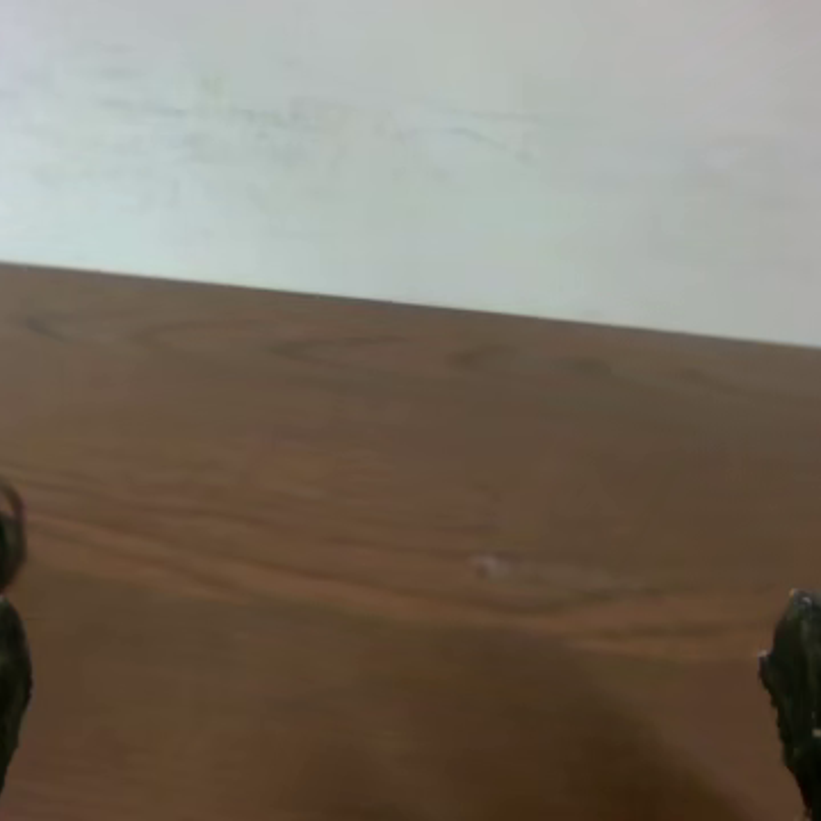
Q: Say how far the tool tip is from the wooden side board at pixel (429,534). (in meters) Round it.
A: 0.28
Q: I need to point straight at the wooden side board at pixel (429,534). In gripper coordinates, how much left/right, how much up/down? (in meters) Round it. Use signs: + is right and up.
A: [0.02, -0.14]
